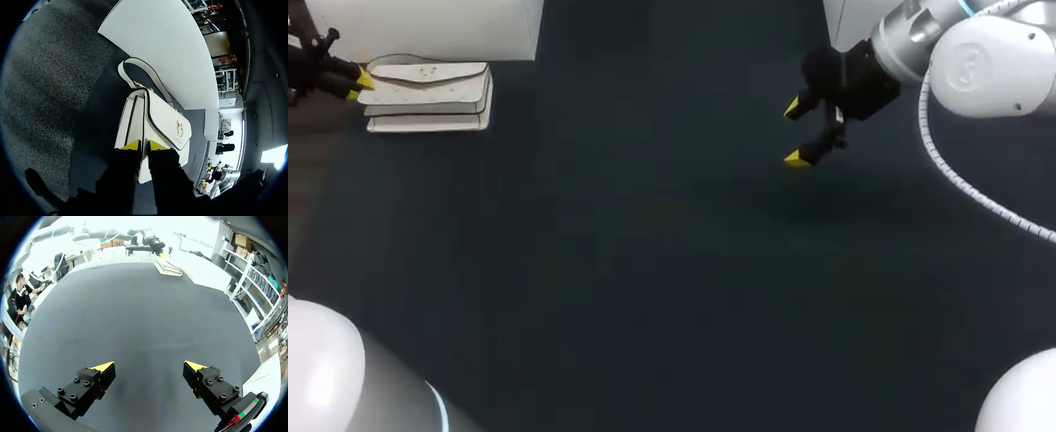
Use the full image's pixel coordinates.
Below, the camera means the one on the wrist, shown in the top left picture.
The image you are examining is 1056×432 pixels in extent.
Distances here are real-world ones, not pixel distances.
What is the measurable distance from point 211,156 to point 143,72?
2.033m

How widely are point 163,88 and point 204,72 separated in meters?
0.114

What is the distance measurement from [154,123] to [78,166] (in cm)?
13.7

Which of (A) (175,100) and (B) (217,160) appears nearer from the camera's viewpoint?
(A) (175,100)

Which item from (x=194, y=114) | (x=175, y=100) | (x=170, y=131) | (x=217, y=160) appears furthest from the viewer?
(x=217, y=160)

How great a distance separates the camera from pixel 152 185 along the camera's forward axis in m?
0.212

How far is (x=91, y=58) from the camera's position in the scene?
0.418 feet

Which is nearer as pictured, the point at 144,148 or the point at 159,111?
the point at 144,148

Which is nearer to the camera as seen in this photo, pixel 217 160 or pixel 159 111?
pixel 159 111

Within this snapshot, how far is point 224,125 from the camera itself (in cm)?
432.3

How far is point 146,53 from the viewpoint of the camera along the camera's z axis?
155 millimetres

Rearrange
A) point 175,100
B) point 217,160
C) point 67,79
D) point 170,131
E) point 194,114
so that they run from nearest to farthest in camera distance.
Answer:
point 67,79, point 170,131, point 175,100, point 194,114, point 217,160

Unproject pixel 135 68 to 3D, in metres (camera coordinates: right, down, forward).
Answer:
(-0.018, -0.086, 0.196)

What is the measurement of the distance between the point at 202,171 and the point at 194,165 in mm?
1014

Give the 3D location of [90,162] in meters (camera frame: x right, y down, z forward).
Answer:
(-0.084, 0.086, 0.115)

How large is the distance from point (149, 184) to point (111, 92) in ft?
0.844

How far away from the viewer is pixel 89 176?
0.353 ft

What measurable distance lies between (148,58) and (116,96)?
9.4cm

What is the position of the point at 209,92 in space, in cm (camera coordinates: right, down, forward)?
(16.7, -3.9, 19.9)

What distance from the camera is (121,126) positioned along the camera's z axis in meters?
0.142

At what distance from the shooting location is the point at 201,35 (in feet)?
0.292

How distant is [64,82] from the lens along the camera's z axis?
9.8 centimetres

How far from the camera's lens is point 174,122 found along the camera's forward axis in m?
0.161
